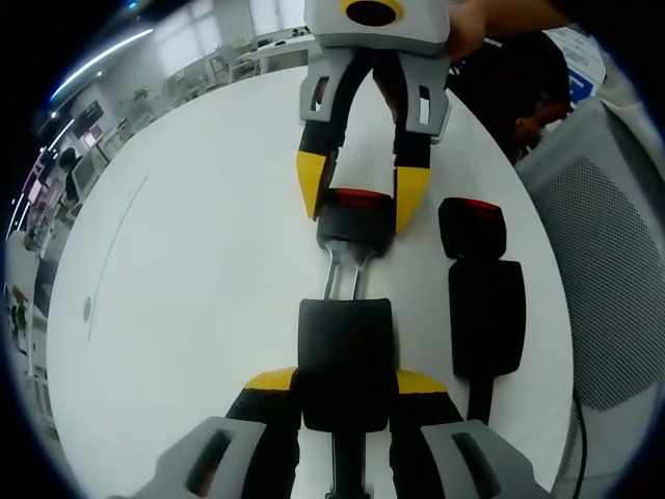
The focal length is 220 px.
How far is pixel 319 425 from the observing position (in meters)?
0.086

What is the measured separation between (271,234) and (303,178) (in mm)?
52

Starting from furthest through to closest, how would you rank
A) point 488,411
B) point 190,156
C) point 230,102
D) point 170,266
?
point 230,102
point 190,156
point 170,266
point 488,411

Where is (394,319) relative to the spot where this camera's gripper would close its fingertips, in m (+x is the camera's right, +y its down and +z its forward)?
(0.029, -0.023, 0.021)

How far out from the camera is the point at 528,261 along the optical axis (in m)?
0.148

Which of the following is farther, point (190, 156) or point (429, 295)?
point (190, 156)

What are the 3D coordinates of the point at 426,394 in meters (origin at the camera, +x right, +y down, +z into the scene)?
(0.035, 0.055, 0.076)

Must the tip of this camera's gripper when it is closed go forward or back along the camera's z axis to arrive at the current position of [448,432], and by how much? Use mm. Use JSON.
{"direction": "back", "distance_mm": 67}

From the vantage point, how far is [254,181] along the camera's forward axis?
0.194 meters

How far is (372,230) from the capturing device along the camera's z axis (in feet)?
0.463

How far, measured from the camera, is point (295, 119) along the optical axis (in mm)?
243

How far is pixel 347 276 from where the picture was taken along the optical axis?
0.150 metres

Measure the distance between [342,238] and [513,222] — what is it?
0.169 metres

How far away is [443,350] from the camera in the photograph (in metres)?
0.126

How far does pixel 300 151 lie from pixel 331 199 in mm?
41

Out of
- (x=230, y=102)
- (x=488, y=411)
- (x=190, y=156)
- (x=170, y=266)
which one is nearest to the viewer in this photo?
(x=488, y=411)

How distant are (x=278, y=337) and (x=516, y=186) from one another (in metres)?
0.284

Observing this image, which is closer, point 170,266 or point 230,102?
point 170,266

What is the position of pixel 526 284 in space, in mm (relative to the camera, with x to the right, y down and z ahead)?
(155, 17, 140)

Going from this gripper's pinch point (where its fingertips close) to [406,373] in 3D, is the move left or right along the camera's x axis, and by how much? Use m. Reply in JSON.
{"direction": "right", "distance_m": 0.027}

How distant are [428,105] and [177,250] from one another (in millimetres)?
235

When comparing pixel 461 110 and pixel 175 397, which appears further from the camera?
pixel 461 110

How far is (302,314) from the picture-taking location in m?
0.110

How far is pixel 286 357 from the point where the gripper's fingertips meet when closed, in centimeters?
4.2

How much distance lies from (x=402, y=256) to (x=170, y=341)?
19.3cm

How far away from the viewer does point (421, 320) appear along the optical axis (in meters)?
0.135

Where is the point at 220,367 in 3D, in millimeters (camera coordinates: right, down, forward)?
(-84, 71, 123)
